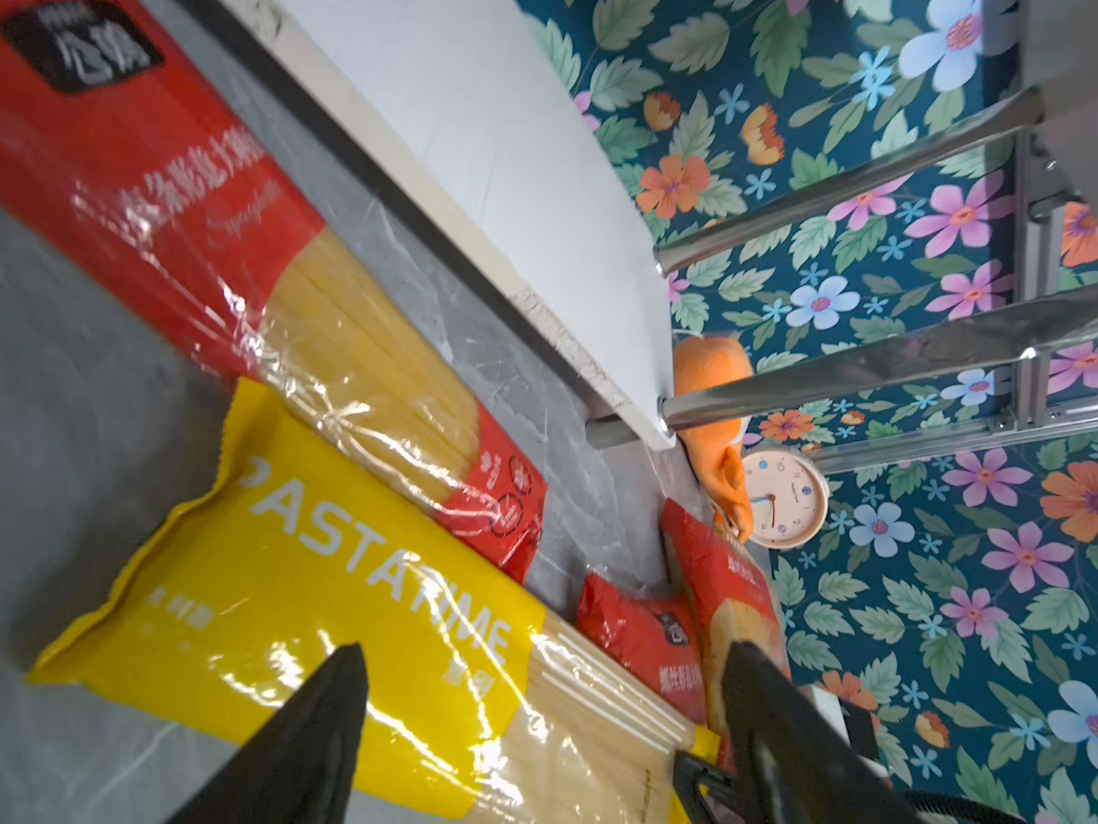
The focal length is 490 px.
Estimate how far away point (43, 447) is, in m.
0.139
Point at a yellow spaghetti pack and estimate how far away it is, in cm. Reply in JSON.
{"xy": [513, 728], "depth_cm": 20.5}
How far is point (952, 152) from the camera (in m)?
0.342
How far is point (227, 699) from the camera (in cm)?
14.4
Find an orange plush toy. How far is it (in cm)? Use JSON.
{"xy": [712, 361], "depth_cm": 50.7}
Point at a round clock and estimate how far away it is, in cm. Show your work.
Location: (790, 492)
Endpoints: (783, 449), (793, 547)
Size in pixels = √((793 - 783)² + (547 - 449)²) = 99 px
Physical size ≈ 12.1 cm
Distance from the camera = focal length × physical size / size in pixels = 490 × 12.1 / 99 = 59.9 cm
